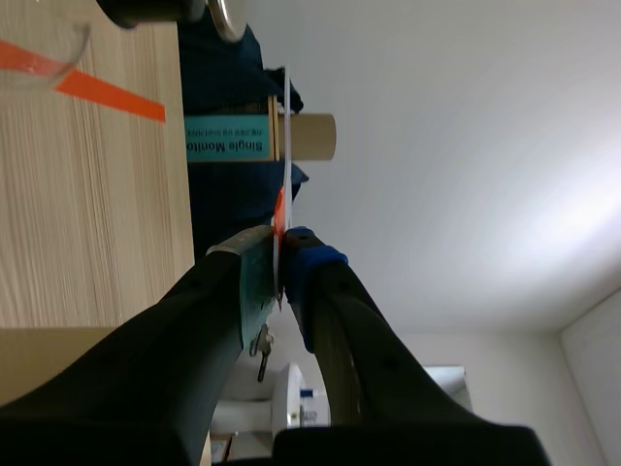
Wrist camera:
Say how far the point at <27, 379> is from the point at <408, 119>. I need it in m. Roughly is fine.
1.2 metres
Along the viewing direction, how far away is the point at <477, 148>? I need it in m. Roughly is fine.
1.3 metres
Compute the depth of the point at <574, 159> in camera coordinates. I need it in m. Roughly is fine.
1.3 metres
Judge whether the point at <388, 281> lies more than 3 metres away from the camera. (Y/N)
N
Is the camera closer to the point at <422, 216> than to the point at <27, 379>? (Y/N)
N
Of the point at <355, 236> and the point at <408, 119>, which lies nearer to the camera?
The point at <408, 119>
